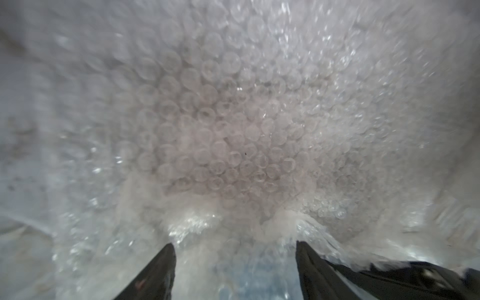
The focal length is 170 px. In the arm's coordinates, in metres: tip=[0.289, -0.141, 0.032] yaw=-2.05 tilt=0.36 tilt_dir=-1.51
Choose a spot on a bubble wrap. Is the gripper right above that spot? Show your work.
Bubble wrap: pixel (225, 118)
Going straight down, the gripper lands at: (229, 222)
Gap right in the image ≈ -0.001 m
Gap up in the image ≈ 0.066 m
Image right, in the arm's axes = (cos(yaw), sin(yaw)) = (cos(-2.05), sin(-2.05)) = (-0.461, -0.887)
Image up, in the arm's axes = (-sin(yaw), cos(yaw)) = (0.887, -0.461)
Move = gap right · image right + gap up · image up = -0.001 · (-0.461, -0.887) + 0.066 · (0.887, -0.461) = (0.059, -0.030) m
New position = tip + move = (0.289, -0.141) + (0.059, -0.030) = (0.348, -0.171) m
Distance to move = √(0.059² + (-0.030)²) = 0.066 m
Lined up (within 0.02 m)? 0.066 ≥ 0.02, so no
